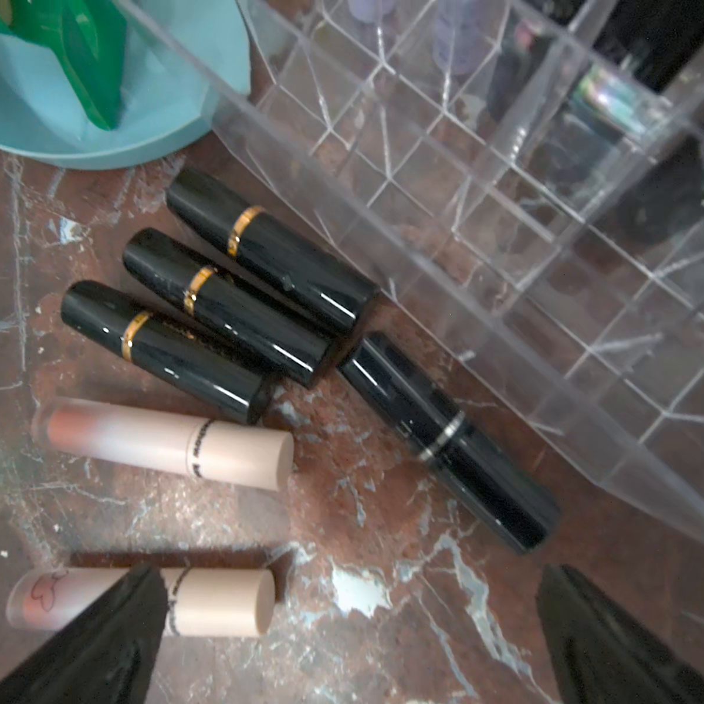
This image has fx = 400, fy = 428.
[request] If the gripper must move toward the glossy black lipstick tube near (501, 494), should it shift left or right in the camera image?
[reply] right
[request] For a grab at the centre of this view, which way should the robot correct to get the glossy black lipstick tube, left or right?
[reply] right
